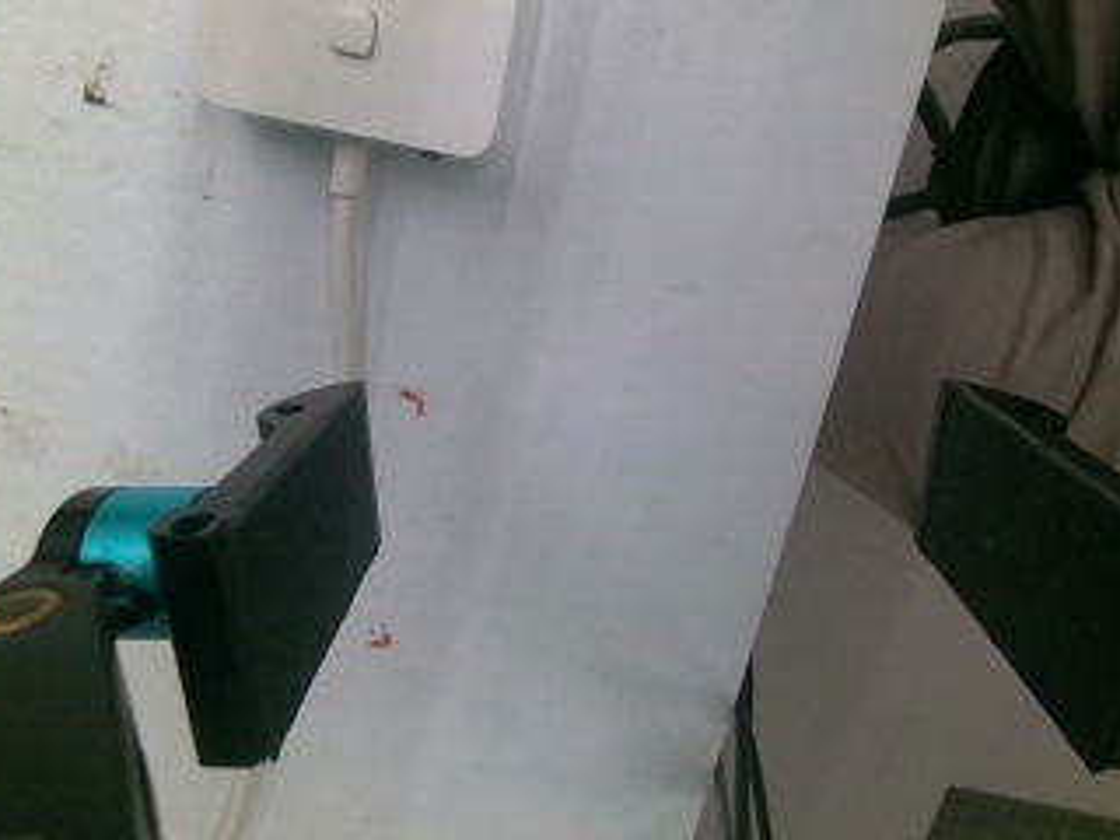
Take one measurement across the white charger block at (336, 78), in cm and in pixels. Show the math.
Actual size: about 8.3 cm
Edge pixels: (201, 78), (502, 78)
Size in pixels = 502 - 201 = 301 px
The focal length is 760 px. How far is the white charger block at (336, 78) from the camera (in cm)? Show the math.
Depth = focal length * actual size / size in pixels = 760 * 8.3 / 301 = 21.0 cm
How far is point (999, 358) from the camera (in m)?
0.394
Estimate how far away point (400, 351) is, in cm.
26.2
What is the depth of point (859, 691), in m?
1.108
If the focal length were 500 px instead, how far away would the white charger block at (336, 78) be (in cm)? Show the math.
Depth = focal length * actual size / size in pixels = 500 * 8.3 / 301 = 13.8 cm
